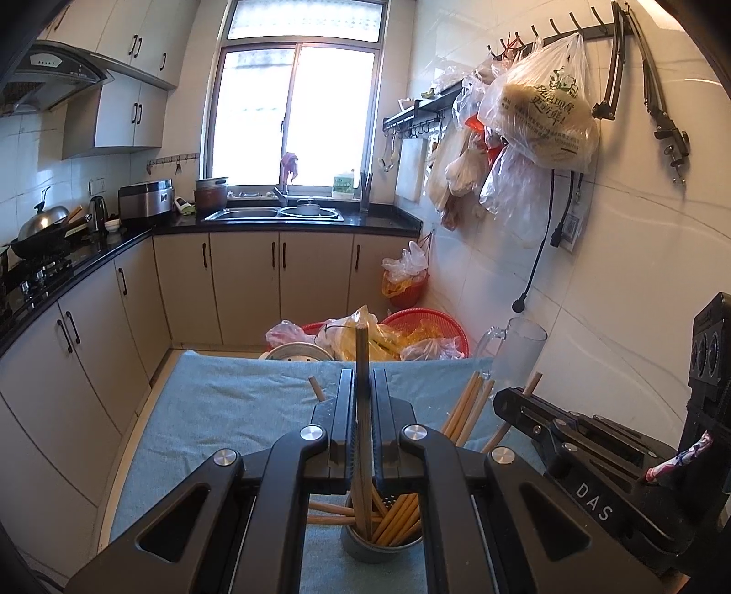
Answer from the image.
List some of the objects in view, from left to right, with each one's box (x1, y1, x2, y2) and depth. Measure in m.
1. silver rice cooker: [118, 179, 174, 221], 1.022 m
2. stainless steel sink: [204, 207, 344, 223], 1.407 m
3. white plastic bag: [265, 320, 315, 348], 0.866 m
4. red plastic basket: [382, 308, 470, 358], 0.982 m
5. white plastic bag: [382, 241, 428, 285], 1.182 m
6. black wall hook rack: [382, 6, 633, 136], 1.275 m
7. white cutting board: [396, 138, 428, 202], 1.460 m
8. white plastic bag: [401, 337, 464, 361], 0.879 m
9. white plastic bag: [424, 123, 471, 212], 0.865 m
10. white plastic bag: [445, 132, 489, 197], 0.790 m
11. clear glass mug: [474, 317, 547, 395], 0.416 m
12. white plastic bag: [480, 145, 551, 248], 0.572 m

